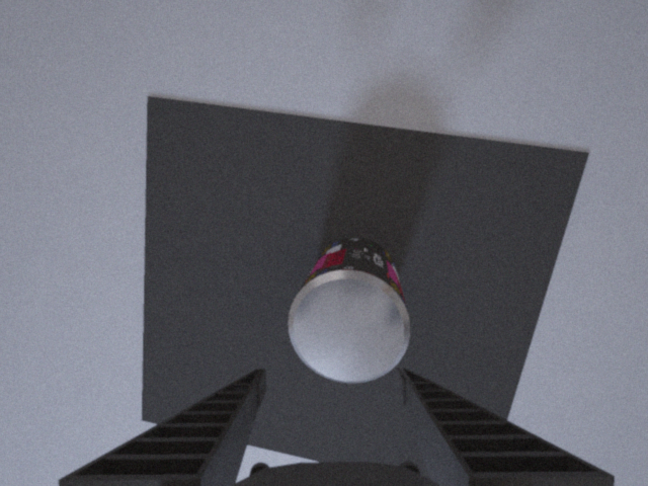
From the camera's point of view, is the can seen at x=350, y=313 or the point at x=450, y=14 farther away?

point at x=450, y=14

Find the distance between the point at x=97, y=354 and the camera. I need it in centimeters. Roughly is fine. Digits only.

37

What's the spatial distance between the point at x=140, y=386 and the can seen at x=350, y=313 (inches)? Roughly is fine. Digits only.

12

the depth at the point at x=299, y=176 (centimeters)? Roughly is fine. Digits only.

29

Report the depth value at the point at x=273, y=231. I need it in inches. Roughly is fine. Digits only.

12

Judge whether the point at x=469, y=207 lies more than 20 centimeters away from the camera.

Yes.

